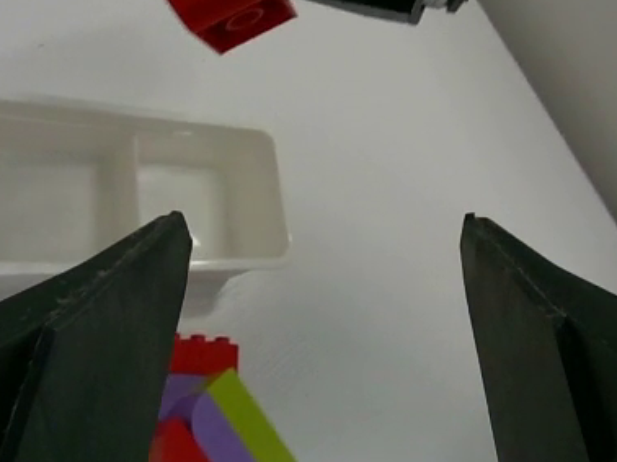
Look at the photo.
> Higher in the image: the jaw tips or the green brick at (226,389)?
The jaw tips are higher in the image.
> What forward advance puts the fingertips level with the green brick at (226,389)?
About 40 millimeters, forward only.
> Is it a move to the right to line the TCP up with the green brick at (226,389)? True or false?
False
